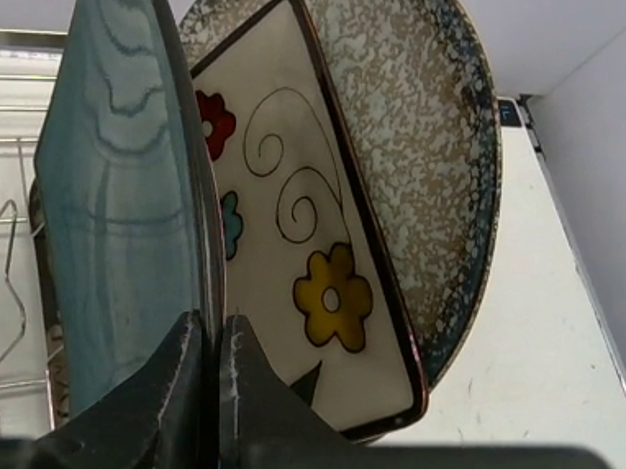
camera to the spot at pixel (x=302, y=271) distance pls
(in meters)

0.301 meters

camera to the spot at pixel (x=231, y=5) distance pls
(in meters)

0.375 meters

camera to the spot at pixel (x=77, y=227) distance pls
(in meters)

0.228 meters

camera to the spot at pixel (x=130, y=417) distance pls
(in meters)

0.083 meters

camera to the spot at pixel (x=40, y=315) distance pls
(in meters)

0.407 meters

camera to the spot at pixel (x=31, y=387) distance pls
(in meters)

0.387 meters

